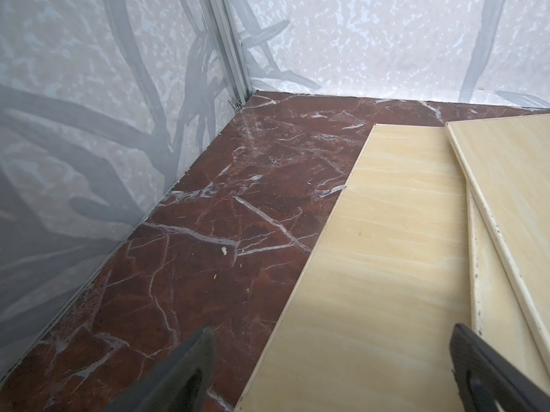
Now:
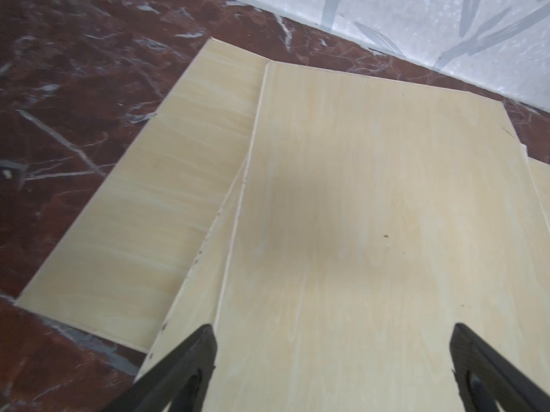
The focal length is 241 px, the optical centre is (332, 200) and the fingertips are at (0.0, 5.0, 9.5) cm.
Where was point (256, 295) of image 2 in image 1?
out of view
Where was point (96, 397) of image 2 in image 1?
out of view
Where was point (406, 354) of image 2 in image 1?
out of view
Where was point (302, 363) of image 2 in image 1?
out of view
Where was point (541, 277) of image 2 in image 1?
out of view
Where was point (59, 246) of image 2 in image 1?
[277, 330]
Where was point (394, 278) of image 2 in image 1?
out of view
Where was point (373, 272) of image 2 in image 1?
out of view
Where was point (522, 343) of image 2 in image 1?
out of view
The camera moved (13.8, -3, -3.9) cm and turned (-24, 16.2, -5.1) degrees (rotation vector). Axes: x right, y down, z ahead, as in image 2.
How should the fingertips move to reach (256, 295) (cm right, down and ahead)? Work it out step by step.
Match in image 1: out of view, so can't triangulate
Depth by eye ~ 18.5 cm
Right of the camera ~ -5.8 cm
Down from the camera ~ 6.9 cm
From the fingertips = (right, down, depth) - fingertips = (-5.8, 6.9, 18.5) - (0.0, 5.0, 9.5) = (-5.8, 1.9, 9.0) cm
Would the fingertips close on that exact spot? no
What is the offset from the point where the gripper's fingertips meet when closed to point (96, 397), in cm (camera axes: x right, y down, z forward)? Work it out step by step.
Match in image 1: out of view, so can't triangulate
Depth by eye ~ 18.6 cm
Right of the camera ~ -18.3 cm
Down from the camera ~ 14.3 cm
From the fingertips = (right, down, depth) - fingertips = (-18.3, 14.3, 18.6) - (0.0, 5.0, 9.5) = (-18.3, 9.3, 9.1) cm
Would the fingertips close on that exact spot? no
